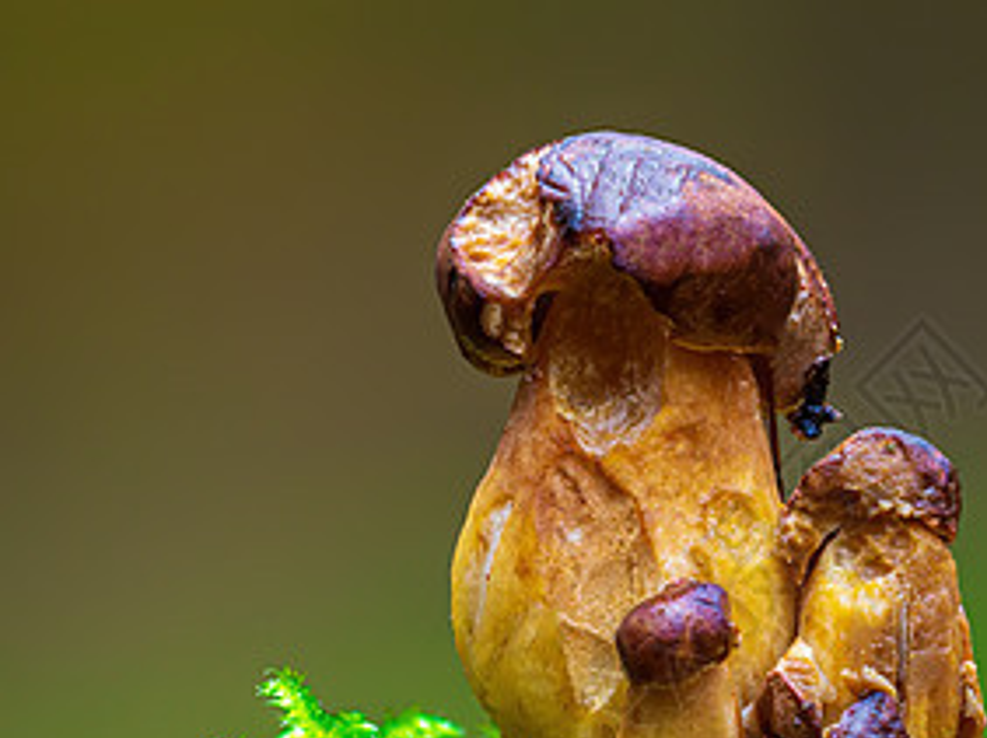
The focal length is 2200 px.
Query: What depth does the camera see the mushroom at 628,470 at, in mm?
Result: approx. 250 mm
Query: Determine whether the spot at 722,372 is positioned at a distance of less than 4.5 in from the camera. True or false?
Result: false
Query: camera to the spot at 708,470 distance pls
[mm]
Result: approx. 253 mm
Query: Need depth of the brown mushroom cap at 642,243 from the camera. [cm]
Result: approx. 23.7 cm
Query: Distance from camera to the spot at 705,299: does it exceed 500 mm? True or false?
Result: false
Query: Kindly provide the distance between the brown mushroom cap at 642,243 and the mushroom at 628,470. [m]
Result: approx. 0.028 m
